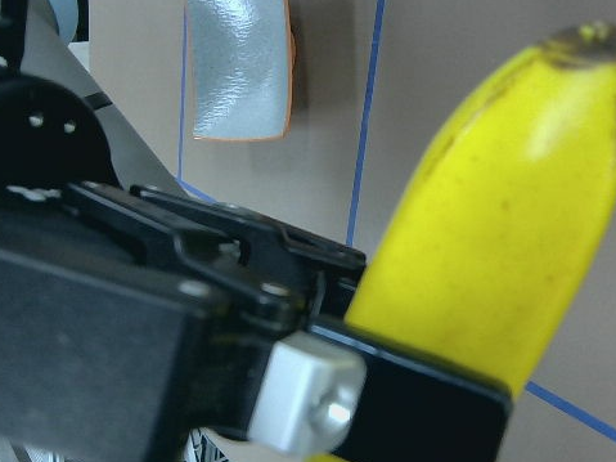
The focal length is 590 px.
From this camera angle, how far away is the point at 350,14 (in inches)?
24.00

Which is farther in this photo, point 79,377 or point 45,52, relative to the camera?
point 45,52

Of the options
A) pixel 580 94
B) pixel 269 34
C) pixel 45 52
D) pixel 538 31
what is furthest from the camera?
pixel 269 34

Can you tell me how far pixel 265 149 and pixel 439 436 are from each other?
0.674m

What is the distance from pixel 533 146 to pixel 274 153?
0.664 metres

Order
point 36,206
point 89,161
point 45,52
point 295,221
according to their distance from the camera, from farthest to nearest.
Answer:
point 295,221, point 45,52, point 89,161, point 36,206

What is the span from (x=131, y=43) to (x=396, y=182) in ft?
2.148

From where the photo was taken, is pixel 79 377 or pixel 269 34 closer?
pixel 79 377

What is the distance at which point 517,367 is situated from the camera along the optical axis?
10.8cm

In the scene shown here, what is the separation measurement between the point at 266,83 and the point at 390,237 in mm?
563

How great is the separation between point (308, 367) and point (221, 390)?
0.049ft

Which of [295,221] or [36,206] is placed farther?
[295,221]

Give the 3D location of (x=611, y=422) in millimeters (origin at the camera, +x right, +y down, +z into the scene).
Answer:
(235, 148, 455)

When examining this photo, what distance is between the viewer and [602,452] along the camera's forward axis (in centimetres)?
46.4

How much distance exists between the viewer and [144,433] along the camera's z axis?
9.5 cm

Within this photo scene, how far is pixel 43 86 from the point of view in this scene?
0.162 m

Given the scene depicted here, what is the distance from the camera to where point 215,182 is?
2.874ft

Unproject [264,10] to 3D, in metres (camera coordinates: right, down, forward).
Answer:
(-0.047, -0.235, 0.628)

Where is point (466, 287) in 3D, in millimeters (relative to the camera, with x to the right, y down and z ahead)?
(28, 10, 103)

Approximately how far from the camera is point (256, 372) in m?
0.103

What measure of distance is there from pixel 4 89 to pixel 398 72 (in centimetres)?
46.5

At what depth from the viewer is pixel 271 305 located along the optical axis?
106mm

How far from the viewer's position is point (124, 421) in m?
0.096
